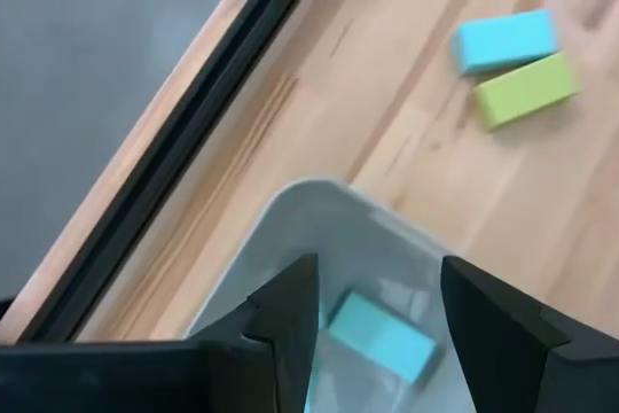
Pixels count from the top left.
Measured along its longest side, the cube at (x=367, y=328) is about 62 millimetres.
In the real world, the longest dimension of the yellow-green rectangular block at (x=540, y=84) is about 64 millimetres.
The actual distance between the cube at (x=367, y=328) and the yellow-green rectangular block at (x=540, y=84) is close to 191 millimetres.
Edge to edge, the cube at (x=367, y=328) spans 30 millimetres.
